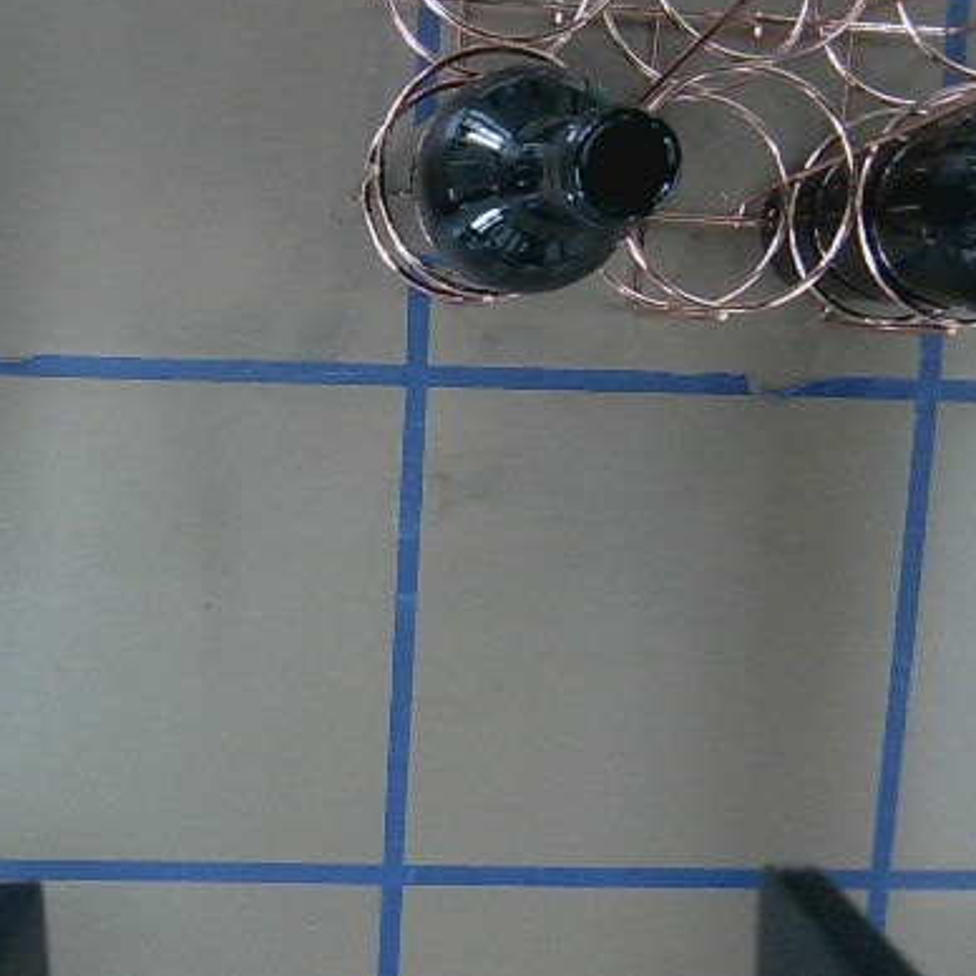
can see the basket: yep
